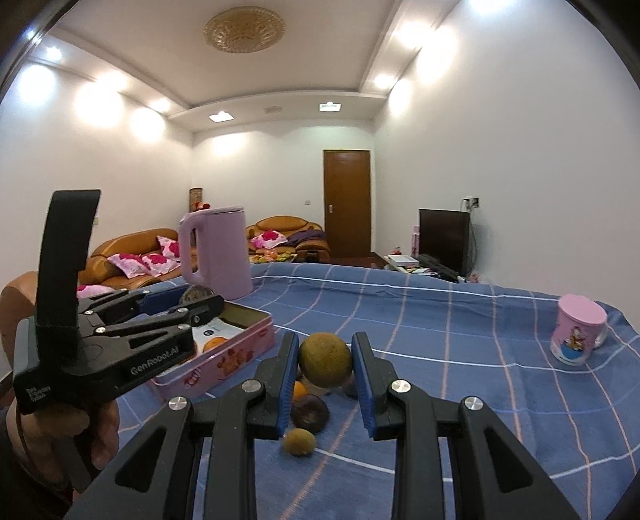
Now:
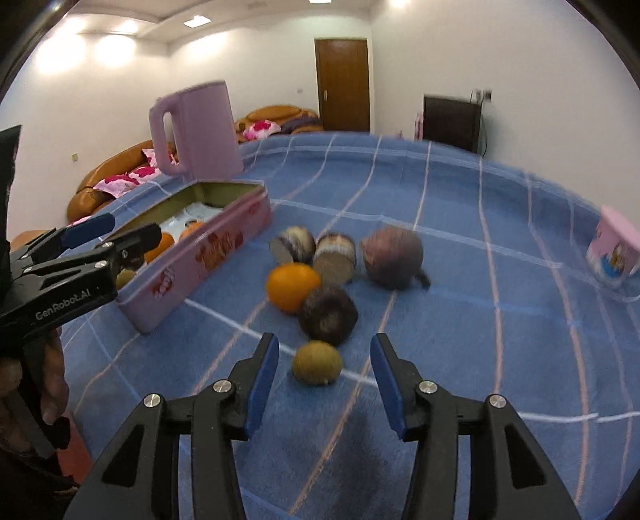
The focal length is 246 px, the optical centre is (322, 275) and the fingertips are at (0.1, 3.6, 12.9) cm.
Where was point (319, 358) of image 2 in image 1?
[301, 437]
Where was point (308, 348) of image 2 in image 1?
[294, 431]
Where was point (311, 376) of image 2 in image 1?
[295, 448]
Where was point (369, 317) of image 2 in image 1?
[339, 416]
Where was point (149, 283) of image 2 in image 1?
[183, 375]
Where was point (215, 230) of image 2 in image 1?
[233, 346]
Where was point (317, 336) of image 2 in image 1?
[301, 426]
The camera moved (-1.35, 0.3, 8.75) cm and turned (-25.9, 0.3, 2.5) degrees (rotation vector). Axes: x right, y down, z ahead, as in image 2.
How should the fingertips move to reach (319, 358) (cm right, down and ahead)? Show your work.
Same point in image 1: (301, 437)
Lens distortion: too large to triangulate
Depth by eye ≈ 12.5 cm
Right of the camera ≈ -0.2 cm
Down from the camera ≈ 4.4 cm
Offset = (right, down, depth) − fingertips = (-0.2, 4.4, 12.5) − (0.1, 3.6, 12.9) = (-0.3, 0.8, -0.4) cm
Would the fingertips close on that exact spot? yes
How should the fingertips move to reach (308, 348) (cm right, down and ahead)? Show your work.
Same point in image 1: (294, 431)
Lens distortion: too large to triangulate
Depth by eye ≈ 13.1 cm
Right of the camera = (x − centre x) × depth / focal length = (308 − 322) × 13.1 / 246 = -0.7 cm
Down from the camera = (y − centre y) × depth / focal length = (348 − 275) × 13.1 / 246 = 3.9 cm
Offset = (right, down, depth) − fingertips = (-0.7, 3.9, 13.1) − (0.1, 3.6, 12.9) = (-0.8, 0.3, 0.2) cm
Would the fingertips close on that exact spot? yes
